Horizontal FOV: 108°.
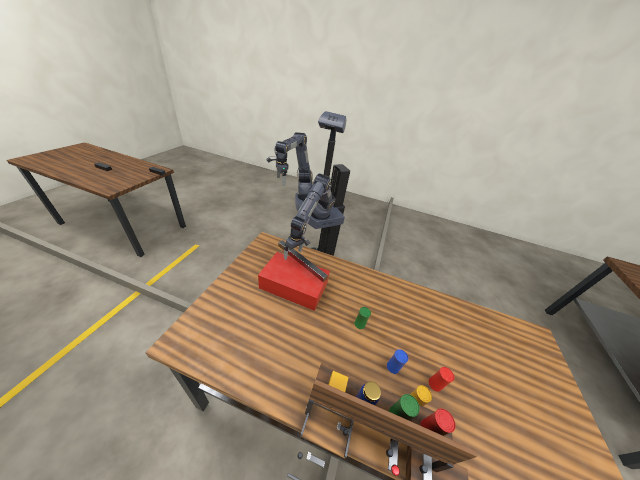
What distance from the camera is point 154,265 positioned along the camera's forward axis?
97.80 inches

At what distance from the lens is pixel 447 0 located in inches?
104.38

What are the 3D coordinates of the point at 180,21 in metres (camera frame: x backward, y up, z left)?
(-3.702, 3.493, 2.230)

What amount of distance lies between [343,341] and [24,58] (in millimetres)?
4694

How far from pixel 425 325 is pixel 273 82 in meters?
4.128

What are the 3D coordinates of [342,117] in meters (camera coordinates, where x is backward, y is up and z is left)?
(-1.529, 0.809, -0.149)

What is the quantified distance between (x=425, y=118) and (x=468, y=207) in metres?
1.622

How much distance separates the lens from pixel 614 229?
3362mm

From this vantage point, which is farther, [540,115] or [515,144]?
[515,144]

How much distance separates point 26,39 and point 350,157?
424.5 centimetres

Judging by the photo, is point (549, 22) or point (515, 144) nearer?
point (549, 22)

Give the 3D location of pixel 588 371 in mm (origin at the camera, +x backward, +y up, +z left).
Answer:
(-2194, -1246, -2543)

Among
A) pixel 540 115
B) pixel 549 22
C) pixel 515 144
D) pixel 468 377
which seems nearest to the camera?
pixel 468 377

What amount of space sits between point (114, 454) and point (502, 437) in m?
2.077

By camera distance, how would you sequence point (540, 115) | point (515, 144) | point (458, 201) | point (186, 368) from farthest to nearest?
point (458, 201), point (515, 144), point (540, 115), point (186, 368)

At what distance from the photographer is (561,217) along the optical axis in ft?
11.472

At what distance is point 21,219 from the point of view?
2747mm

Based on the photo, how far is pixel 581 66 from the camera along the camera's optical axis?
2.601 m

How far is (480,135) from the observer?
3.257 meters

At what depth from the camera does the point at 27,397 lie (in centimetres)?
152.6

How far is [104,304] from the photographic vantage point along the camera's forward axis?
6.824 feet

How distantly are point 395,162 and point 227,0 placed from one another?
11.191 feet

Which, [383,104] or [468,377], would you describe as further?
[383,104]
